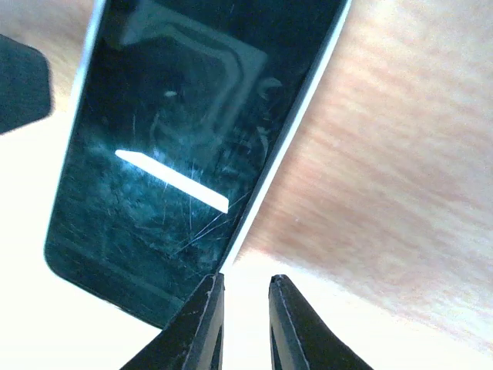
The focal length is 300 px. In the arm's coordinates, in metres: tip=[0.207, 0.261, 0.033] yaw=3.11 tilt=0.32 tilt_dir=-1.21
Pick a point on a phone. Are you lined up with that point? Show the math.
Phone: pixel (194, 90)
Going straight down, the gripper lands at: (255, 256)
Gap right in the image ≈ -0.020 m
Gap up in the image ≈ 0.063 m
Image right, in the arm's axes = (cos(yaw), sin(yaw)) = (cos(3.11), sin(3.11)) = (-1.000, 0.032)
Image up, in the arm's axes = (-sin(yaw), cos(yaw)) = (-0.032, -1.000)
Move = gap right × image right + gap up × image up = -0.020 × (-1.000, 0.032) + 0.063 × (-0.032, -1.000) = (0.018, -0.064) m
Target = tip + move = (0.207, 0.261) + (0.018, -0.064) = (0.225, 0.197) m
Distance to move = √(0.018² + (-0.064)²) = 0.066 m
Lined up (within 0.02 m)? 0.066 ≥ 0.02, so no
